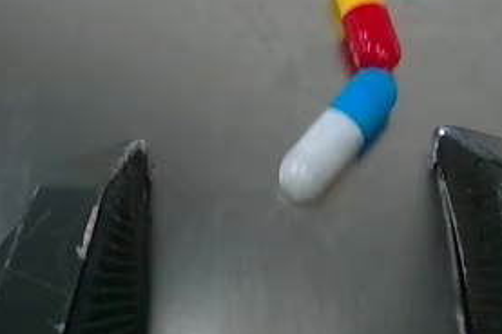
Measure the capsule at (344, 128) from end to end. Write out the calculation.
True span: about 2.4 cm
Edge pixels: (287, 194), (391, 76)
Apparent span = sqrt((391 - 287)^2 + (194 - 76)^2) = 157 px
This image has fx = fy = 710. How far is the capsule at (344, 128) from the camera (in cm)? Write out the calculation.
Depth = focal length * true span / apparent span = 710 * 2.4 / 157 = 10.9 cm
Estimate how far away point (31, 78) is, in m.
0.113
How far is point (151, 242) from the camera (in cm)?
9.9
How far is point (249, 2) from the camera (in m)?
0.120
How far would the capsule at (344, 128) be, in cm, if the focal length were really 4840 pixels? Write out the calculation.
Depth = focal length * true span / apparent span = 4840 * 2.4 / 157 = 74.0 cm
